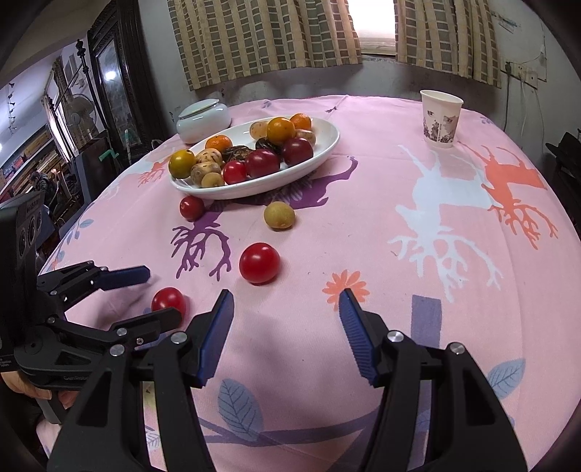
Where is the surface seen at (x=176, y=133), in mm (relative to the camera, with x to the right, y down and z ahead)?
(-800, -747, 1334)

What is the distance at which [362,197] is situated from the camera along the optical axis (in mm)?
221

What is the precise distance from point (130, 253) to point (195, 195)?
0.385ft

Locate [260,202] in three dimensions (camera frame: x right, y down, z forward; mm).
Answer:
(-30, -39, 246)

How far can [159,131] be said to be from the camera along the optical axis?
124.2 cm

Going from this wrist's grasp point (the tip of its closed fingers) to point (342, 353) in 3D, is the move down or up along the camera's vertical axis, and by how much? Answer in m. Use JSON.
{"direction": "down", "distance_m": 0.037}

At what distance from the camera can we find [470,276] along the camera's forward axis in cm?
13.0

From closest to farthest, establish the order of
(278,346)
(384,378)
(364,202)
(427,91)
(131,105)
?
1. (384,378)
2. (278,346)
3. (364,202)
4. (427,91)
5. (131,105)

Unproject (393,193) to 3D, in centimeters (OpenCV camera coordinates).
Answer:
(11.2, -4.7, 21.7)

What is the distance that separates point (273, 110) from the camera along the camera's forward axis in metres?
0.51

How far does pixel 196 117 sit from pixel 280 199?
35.5cm

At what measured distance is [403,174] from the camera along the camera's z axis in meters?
0.24

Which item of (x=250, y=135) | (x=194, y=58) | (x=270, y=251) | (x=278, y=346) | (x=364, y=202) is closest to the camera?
(x=278, y=346)

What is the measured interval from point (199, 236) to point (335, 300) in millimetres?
156

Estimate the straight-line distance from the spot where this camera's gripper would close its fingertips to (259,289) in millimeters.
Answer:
46

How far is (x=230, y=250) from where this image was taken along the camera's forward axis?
204 mm

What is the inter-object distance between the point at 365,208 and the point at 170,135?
1629mm

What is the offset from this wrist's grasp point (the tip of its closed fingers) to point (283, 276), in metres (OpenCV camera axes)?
(-0.005, -0.006, 0.045)

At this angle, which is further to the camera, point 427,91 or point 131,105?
point 131,105

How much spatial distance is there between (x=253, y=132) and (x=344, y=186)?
0.21 meters

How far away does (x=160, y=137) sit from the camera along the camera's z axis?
1259 mm

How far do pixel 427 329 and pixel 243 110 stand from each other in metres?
0.65

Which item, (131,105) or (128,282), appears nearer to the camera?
(128,282)

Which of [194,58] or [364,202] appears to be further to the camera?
[194,58]

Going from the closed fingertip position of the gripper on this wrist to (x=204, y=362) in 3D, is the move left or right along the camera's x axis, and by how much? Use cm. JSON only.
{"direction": "left", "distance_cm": 3.0}

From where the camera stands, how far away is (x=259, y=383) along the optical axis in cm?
11.8

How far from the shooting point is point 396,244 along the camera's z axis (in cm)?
17.2
